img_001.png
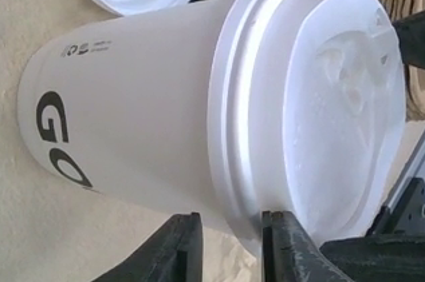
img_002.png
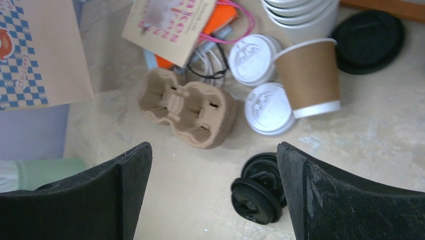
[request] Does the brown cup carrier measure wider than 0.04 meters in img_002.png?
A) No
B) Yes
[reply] B) Yes
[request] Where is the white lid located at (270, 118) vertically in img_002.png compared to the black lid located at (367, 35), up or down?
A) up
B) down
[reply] B) down
